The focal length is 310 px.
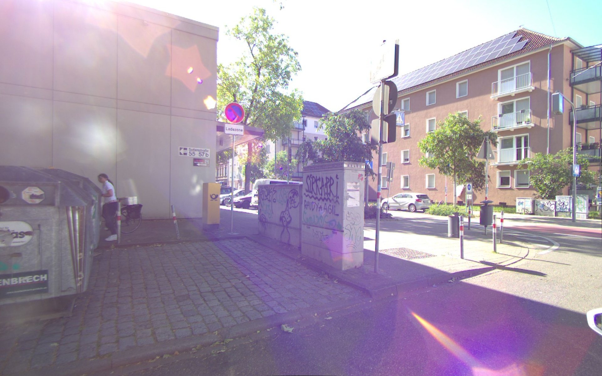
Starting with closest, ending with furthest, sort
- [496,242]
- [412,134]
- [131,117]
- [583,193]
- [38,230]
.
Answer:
[38,230] → [496,242] → [131,117] → [583,193] → [412,134]

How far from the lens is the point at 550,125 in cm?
2324

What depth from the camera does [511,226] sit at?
12486 mm

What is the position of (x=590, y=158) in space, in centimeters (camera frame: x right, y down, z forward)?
(2051, -221, 2202)

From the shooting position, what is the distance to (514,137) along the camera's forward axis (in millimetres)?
29148

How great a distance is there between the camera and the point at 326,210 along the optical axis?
19.2ft

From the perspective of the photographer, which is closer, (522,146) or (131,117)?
(131,117)

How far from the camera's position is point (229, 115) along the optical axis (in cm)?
909

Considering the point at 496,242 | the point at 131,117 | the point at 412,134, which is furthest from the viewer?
the point at 412,134

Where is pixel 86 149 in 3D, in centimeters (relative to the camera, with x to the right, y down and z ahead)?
(-690, -124, 985)

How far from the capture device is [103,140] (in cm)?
1007

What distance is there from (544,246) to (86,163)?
13.5 m

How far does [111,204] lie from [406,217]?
528 inches

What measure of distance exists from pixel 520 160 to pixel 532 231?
1678 cm

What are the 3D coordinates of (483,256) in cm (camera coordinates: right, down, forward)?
(391, 137, 671)

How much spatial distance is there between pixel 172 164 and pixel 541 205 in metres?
22.7

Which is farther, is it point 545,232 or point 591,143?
point 591,143

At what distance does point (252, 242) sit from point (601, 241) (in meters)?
10.0

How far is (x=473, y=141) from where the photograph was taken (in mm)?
20148

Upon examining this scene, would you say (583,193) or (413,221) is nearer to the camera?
(413,221)

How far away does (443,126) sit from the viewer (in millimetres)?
20829

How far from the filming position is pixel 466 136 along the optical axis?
1982cm

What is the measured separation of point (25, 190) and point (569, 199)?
25.2 meters
